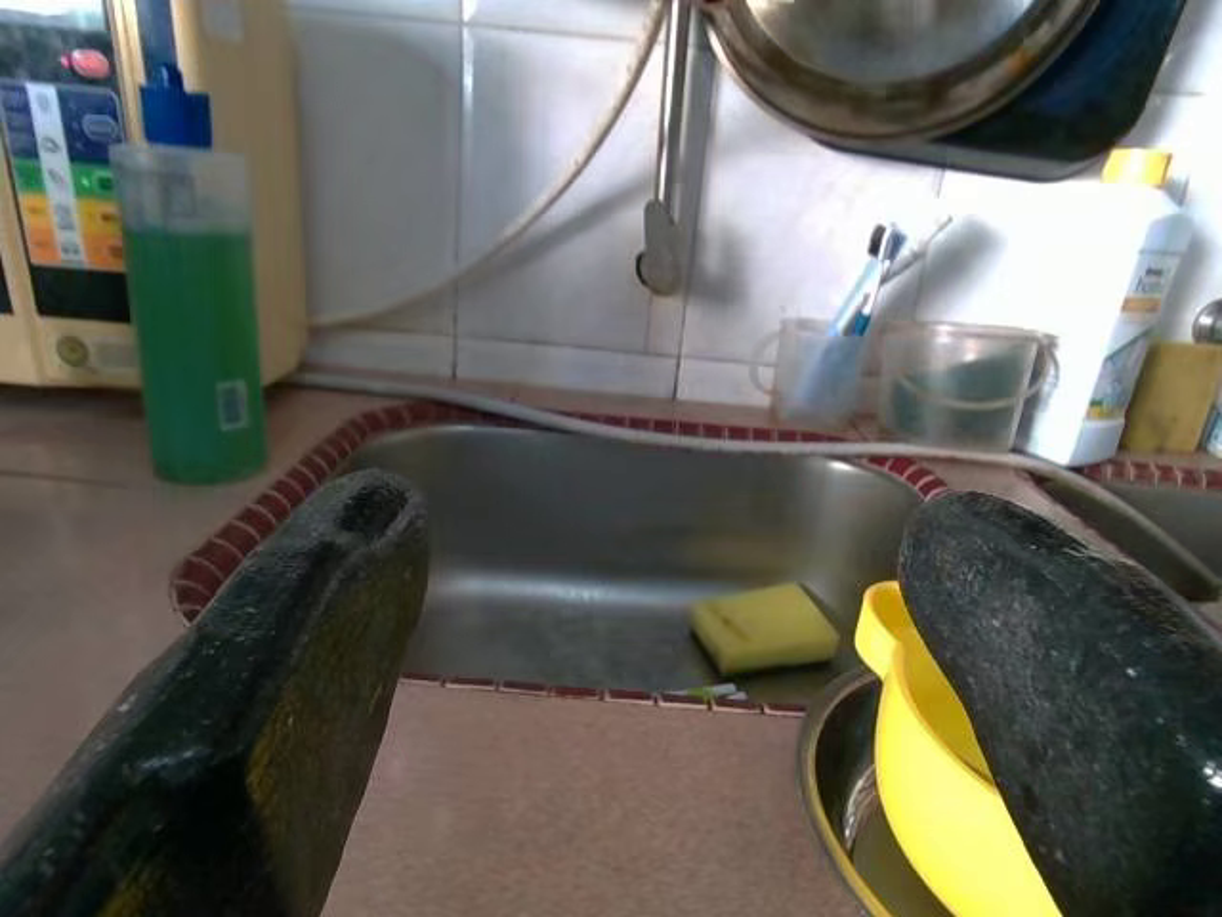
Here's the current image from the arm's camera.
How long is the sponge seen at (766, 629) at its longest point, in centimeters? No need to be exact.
10 cm

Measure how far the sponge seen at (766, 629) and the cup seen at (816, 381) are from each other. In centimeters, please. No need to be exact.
19 cm

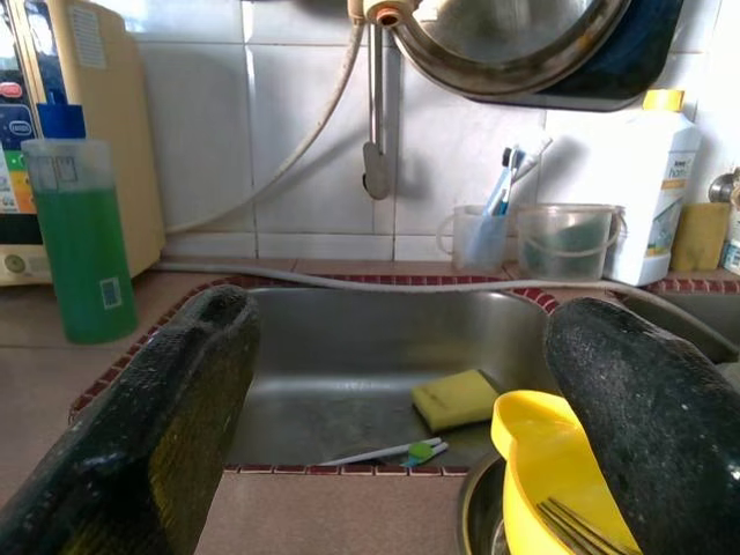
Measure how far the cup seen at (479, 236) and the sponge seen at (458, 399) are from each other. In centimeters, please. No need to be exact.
20 cm

